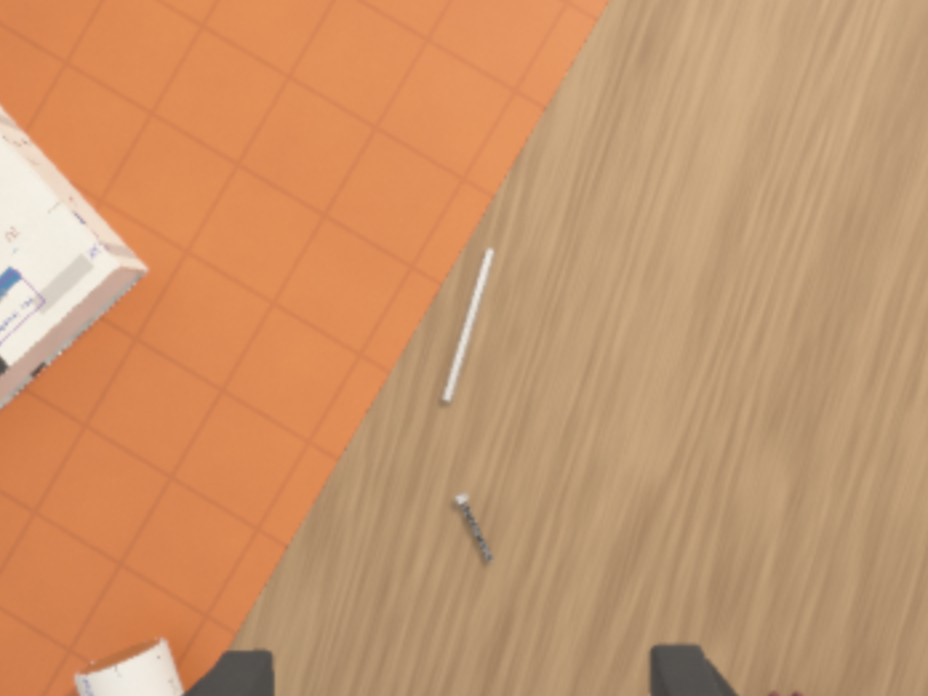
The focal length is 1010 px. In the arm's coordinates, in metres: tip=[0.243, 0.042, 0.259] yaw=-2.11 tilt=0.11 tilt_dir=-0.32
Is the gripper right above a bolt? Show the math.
Bolt: pixel (473, 524)
Going straight down, the gripper lands at: (517, 467)
Gap right in the image ≈ -0.018 m
Gap up in the image ≈ -0.021 m
Image right, in the arm's axes = (cos(yaw), sin(yaw)) = (cos(-2.11), sin(-2.11)) = (-0.513, -0.858)
Image up, in the arm's axes = (-sin(yaw), cos(yaw)) = (0.858, -0.513)
Move = gap right × image right + gap up × image up = -0.018 × (-0.513, -0.858) + (-0.021) × (0.858, -0.513) = (-0.009, 0.026) m
New position = tip + move = (0.243, 0.042) + (-0.009, 0.026) = (0.234, 0.068) m
Distance to move = √((-0.009)² + 0.026²) = 0.028 m
Lined up (within 0.02 m)? 0.028 ≥ 0.02, so no
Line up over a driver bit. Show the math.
Driver bit: pixel (468, 326)
Going straight down, the gripper lands at: (517, 467)
Gap right in the image ≈ -0.018 m
Gap up in the image ≈ 0.054 m
Image right, in the arm's axes = (cos(yaw), sin(yaw)) = (cos(-2.11), sin(-2.11)) = (-0.513, -0.858)
Image up, in the arm's axes = (-sin(yaw), cos(yaw)) = (0.858, -0.513)
Move = gap right × image right + gap up × image up = -0.018 × (-0.513, -0.858) + 0.054 × (0.858, -0.513) = (0.056, -0.012) m
New position = tip + move = (0.243, 0.042) + (0.056, -0.012) = (0.299, 0.030) m
Distance to move = √(0.056² + (-0.012)²) = 0.057 m
Lined up before the move (within 0.02 m)? 0.057 ≥ 0.02, so no
